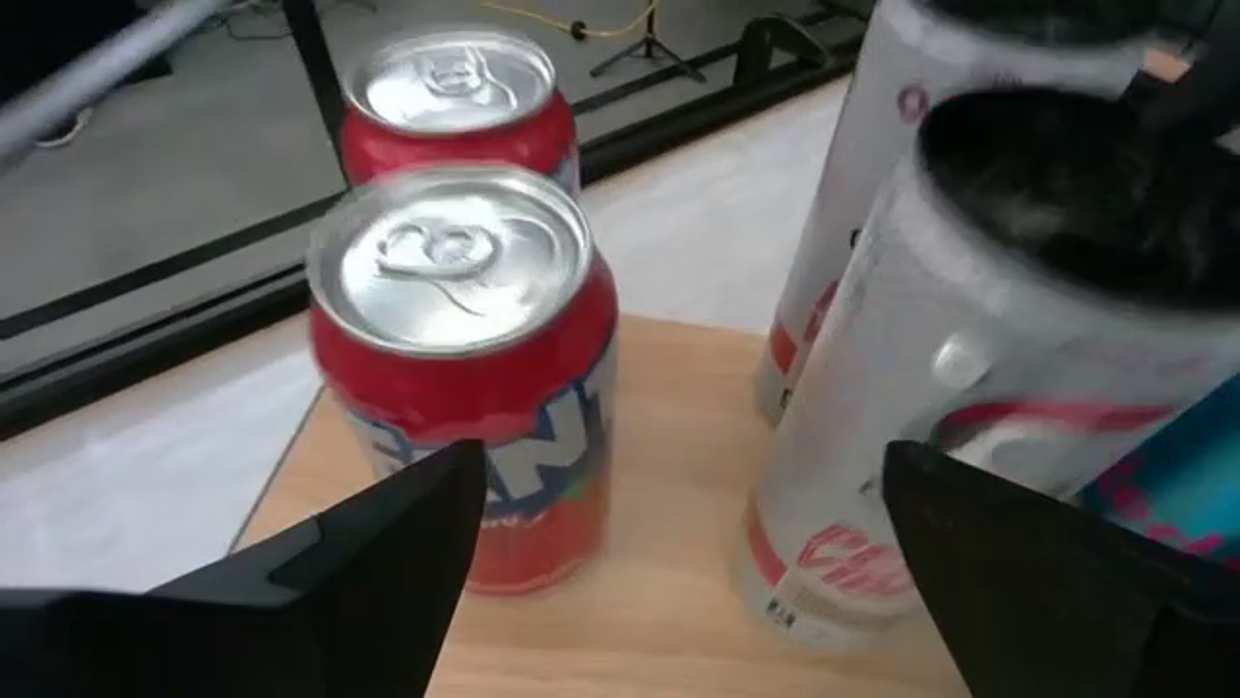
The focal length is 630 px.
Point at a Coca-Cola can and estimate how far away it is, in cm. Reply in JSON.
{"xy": [950, 47], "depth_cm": 13.0}
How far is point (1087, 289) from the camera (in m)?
0.084
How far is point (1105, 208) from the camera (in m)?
0.094
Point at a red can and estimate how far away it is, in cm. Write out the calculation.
Position in the image: (454, 95)
Opposite edges: (349, 103), (571, 115)
Span in pixels = √((571 - 349)² + (115 - 103)²) = 222 px
Real span ≈ 5.7 cm
Depth = focal length × real span / span in pixels = 630 × 5.7 / 222 = 16.2 cm
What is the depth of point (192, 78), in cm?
197.2
